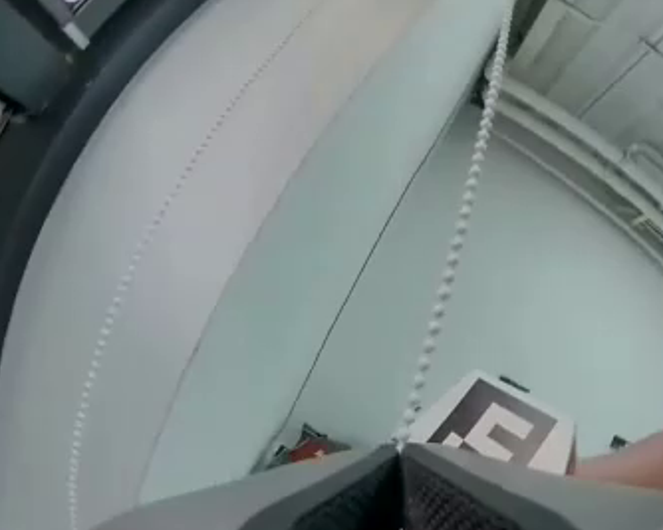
Compute the depth of the point at <630, 425> in camera coordinates.
1.34m

How far is the point at <588, 431> to the point at <525, 316>?
1.02m

Depth estimate for the point at <612, 68>, please.
1.08m

0.6m — is the point at <588, 431> closer than that to the camera? (yes/no)
no

Distance of the point at <525, 316> from camera < 1m? (yes/no)
no

distance camera the point at <455, 165>
1.80m

Depth reading at the point at <572, 286>?
1.59m

Please report the distance between the lens and the point at <640, 155>.
1.24m

